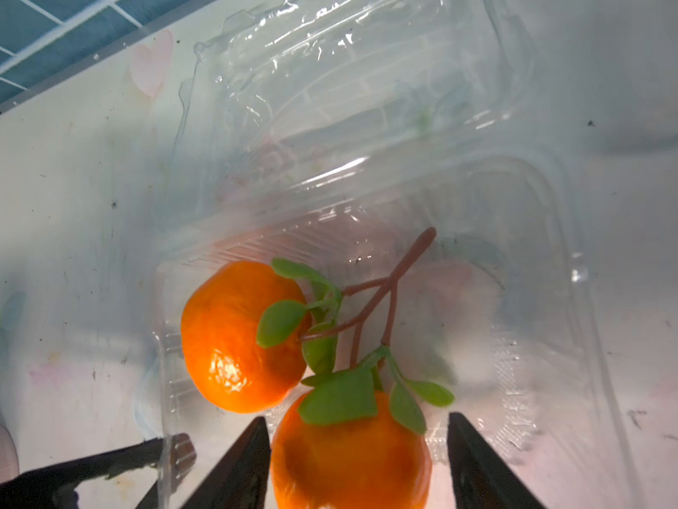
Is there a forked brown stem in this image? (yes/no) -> Yes.
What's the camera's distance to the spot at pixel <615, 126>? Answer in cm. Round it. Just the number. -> 11
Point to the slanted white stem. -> Not in frame.
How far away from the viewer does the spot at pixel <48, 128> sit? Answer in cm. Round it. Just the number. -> 31
